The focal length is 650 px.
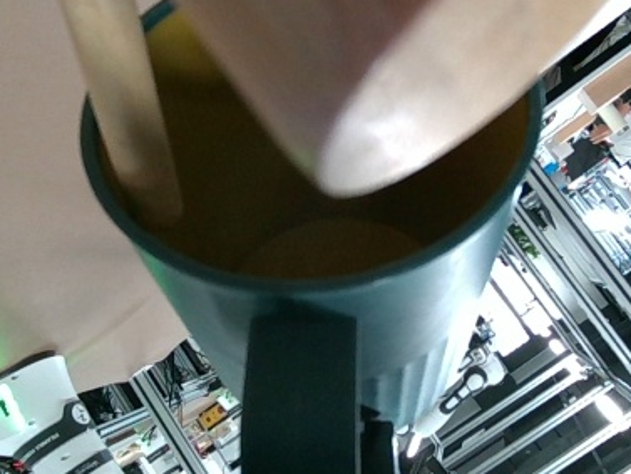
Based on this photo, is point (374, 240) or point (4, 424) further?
point (4, 424)

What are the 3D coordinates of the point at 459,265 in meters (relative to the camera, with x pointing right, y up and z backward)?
(0.024, -0.005, -0.106)

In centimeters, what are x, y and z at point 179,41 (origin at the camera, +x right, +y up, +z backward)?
(-2.8, 4.1, -13.8)

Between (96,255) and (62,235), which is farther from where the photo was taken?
(96,255)

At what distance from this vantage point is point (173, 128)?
14.8cm

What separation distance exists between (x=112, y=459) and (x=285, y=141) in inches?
44.25

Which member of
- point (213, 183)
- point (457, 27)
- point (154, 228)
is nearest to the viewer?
point (457, 27)

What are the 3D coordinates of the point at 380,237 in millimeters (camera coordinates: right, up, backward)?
(20, 0, -192)

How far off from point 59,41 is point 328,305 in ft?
1.445

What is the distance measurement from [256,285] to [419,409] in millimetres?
75

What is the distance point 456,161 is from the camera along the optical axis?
15.3 centimetres

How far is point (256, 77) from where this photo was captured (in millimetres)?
84

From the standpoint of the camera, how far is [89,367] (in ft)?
4.594

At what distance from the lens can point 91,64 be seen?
106mm

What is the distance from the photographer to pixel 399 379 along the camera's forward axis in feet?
0.440

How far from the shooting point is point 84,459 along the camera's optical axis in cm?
105.6

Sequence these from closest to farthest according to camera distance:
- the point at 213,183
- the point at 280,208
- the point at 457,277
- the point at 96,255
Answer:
the point at 457,277, the point at 213,183, the point at 280,208, the point at 96,255

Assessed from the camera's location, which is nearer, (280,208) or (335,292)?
(335,292)

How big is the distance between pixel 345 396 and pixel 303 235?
10.2cm

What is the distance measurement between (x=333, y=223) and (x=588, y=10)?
4.35 inches

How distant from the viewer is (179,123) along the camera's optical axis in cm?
14.9

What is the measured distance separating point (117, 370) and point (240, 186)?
5.093 ft

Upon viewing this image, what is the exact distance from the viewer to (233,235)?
7.20 inches
